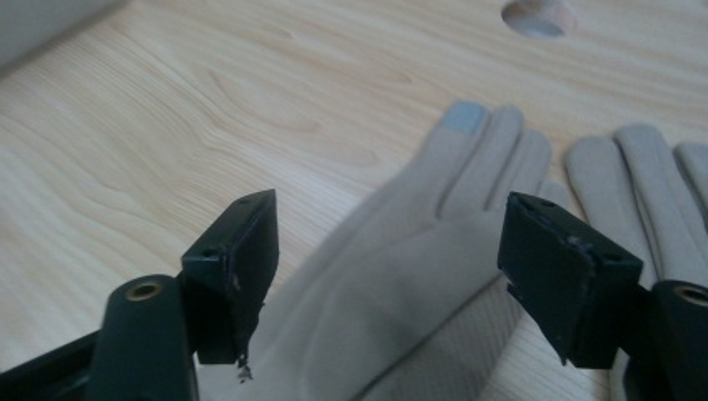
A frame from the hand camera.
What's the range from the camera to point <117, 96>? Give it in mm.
Somewhere near 241 mm.

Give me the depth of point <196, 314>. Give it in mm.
Its depth is about 69 mm.

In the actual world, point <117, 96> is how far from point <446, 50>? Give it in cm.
Roughly 22.1 cm in a straight line.

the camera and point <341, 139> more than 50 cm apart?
No.

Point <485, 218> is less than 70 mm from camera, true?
No.

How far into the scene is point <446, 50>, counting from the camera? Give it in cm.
I'd say 23.8 cm.

